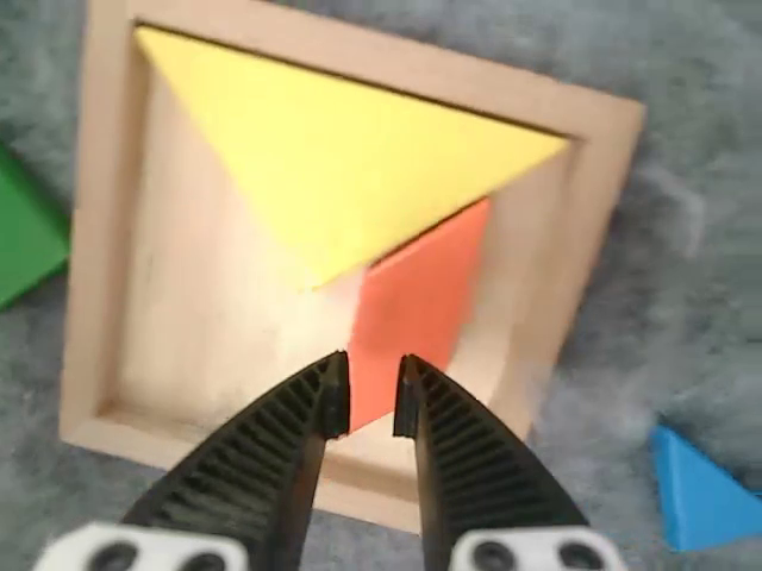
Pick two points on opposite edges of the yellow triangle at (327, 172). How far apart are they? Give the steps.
True size ≈ 4.3 cm
Edge pixels: (303, 263), (352, 82)
Apparent size = √((352 - 303)² + (263 - 82)²) = 188 px
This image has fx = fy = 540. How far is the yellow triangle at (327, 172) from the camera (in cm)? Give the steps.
Distance from the camera = focal length · true size / apparent size = 540 · 4.3 / 188 = 12.4 cm
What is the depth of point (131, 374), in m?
0.147
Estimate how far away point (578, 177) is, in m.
0.123
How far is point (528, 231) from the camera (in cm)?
13.0
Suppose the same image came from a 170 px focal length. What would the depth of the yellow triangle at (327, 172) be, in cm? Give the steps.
Distance from the camera = focal length · true size / apparent size = 170 · 4.3 / 188 = 3.9 cm
